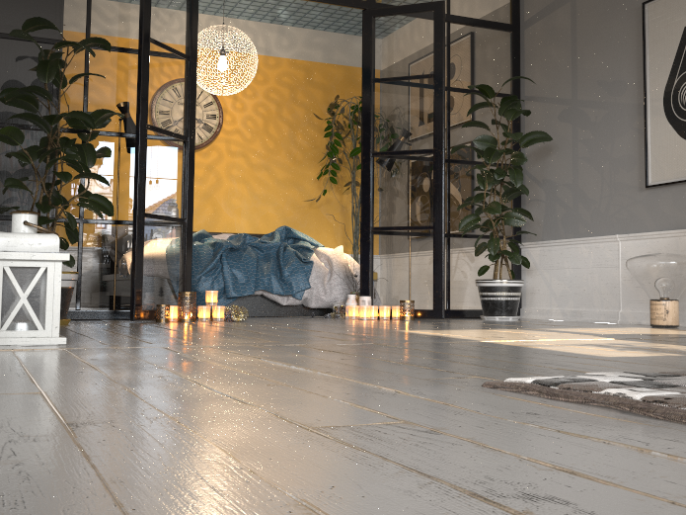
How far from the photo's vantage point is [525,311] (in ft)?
22.5

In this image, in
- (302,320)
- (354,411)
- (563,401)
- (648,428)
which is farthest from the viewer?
(302,320)

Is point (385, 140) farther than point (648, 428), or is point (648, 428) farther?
point (385, 140)

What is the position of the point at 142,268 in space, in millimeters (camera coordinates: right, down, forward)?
(-1227, 64, 5409)

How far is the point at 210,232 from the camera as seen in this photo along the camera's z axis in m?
8.62

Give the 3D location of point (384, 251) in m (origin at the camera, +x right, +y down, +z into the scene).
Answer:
(0.30, -0.04, 6.38)

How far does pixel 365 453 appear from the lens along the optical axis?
1.06 m

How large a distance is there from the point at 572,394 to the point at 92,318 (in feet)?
15.1

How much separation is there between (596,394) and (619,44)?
494 cm

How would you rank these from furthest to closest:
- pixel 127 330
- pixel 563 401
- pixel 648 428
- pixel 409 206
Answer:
pixel 409 206 > pixel 127 330 > pixel 563 401 > pixel 648 428

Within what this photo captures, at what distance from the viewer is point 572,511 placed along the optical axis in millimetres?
780

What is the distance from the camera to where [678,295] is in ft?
16.6

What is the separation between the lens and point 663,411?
134 cm

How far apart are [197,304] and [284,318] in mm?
640

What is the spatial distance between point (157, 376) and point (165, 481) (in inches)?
45.0

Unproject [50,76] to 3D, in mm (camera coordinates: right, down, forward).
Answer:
(-1694, -1050, 5088)

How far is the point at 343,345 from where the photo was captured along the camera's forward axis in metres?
3.17

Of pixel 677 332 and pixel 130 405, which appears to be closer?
pixel 130 405

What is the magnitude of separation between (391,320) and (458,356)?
3.39m

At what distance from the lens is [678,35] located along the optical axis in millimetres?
5367

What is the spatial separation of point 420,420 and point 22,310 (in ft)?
7.15

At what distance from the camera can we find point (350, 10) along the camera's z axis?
8555mm

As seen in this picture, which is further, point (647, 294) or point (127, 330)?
point (647, 294)
